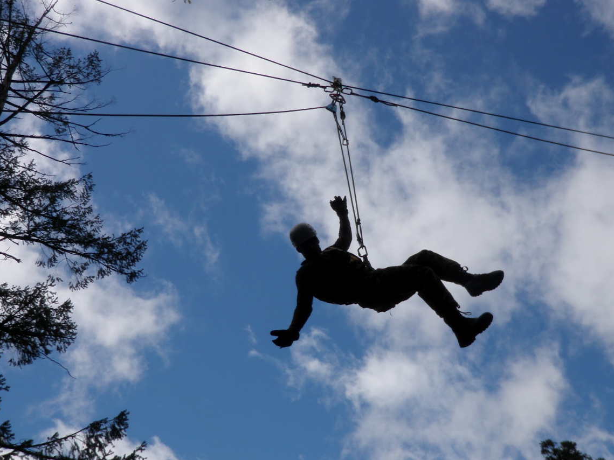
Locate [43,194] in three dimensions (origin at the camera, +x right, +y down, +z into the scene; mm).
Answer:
(-3751, -504, 8379)

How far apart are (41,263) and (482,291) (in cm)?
649

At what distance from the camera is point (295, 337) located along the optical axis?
5208 mm

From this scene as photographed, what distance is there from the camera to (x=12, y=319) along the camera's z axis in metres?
7.53

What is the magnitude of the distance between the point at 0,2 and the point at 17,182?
2.99 metres

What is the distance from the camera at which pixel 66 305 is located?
8074 mm

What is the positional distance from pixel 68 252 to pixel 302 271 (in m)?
4.42

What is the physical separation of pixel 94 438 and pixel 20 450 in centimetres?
89

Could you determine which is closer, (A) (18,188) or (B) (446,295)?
(B) (446,295)

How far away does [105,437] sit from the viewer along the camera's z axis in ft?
25.2

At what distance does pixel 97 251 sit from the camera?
28.2 feet

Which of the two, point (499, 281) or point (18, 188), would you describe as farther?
point (18, 188)

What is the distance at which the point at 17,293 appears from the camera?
796cm

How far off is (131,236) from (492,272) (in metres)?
5.86

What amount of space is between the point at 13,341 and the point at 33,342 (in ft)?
0.76

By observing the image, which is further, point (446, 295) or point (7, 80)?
point (7, 80)

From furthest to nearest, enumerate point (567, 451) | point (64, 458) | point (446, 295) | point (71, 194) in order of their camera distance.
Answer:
1. point (567, 451)
2. point (71, 194)
3. point (64, 458)
4. point (446, 295)

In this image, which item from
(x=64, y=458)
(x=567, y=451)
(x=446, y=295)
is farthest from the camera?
(x=567, y=451)

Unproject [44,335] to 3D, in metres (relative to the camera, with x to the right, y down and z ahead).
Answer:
(-3.44, 1.38, 7.69)

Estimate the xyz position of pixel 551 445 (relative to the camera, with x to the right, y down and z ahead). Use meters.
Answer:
(8.81, 7.78, 20.99)

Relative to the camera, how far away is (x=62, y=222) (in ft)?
27.2

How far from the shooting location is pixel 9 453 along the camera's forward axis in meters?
6.96

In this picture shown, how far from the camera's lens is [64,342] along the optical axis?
797 centimetres
